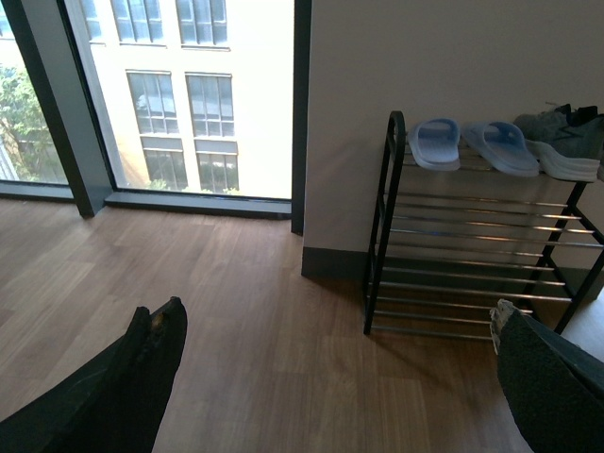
Prompt: I want to know how far the spot at pixel (172, 67) is from the camera.
Response: About 1.2 m.

Prompt: Compute the norm of the vector from the spot at pixel (192, 326) to the spot at pixel (120, 71).
Response: Estimated: 0.9 m.

Prompt: Tell which is farther away: the spot at pixel (189, 425) or the spot at pixel (262, 238).
Response: The spot at pixel (262, 238).

Prompt: Where along the depth axis is the spot at pixel (192, 326), counting from the camera?
Response: Roughly 1.0 m.

Prompt: Hey, which is nearer the camera, the spot at pixel (120, 71) or the spot at pixel (438, 436)?
Response: The spot at pixel (438, 436) is nearer.

Prompt: What's the depth of the spot at pixel (215, 170) in this frame?
Response: Close to 1.4 m.

Prompt: how far the spot at pixel (262, 238) from the spot at pixel (189, 425)
Response: I'd say 0.6 m.

Prompt: distance from the spot at pixel (172, 67) to the spot at pixel (215, 170)?
Response: Just about 0.4 m.

